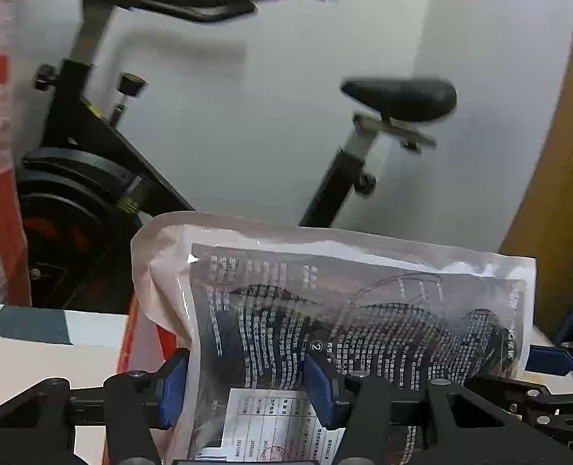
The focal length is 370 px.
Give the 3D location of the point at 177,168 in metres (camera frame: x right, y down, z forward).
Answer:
(-0.293, -0.178, 0.976)

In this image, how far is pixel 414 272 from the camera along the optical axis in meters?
0.170

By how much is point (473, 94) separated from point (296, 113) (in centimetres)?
46.7

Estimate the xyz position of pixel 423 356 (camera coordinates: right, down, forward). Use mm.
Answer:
(72, 62, 175)

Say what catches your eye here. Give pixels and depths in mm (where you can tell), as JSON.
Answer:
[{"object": "red box", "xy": [126, 348], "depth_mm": 211}, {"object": "exercise bike", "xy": [104, 173], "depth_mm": 650}, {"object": "white patterned cloth", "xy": [4, 382], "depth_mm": 263}, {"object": "clear plastic packet", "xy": [353, 323]}]

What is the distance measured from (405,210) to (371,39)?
481 millimetres

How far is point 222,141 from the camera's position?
3.183 feet

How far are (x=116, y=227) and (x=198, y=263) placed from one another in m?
0.642

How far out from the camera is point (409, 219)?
952 millimetres

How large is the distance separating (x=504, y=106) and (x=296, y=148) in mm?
568

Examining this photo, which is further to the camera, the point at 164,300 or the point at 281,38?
the point at 281,38

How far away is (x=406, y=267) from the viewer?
0.168 meters

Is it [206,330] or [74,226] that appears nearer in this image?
[206,330]

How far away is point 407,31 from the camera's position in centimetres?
91.4

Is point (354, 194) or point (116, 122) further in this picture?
point (354, 194)

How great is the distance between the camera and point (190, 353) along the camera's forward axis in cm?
12.2

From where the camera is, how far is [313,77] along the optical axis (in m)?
0.938

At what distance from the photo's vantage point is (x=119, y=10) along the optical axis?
2.449ft
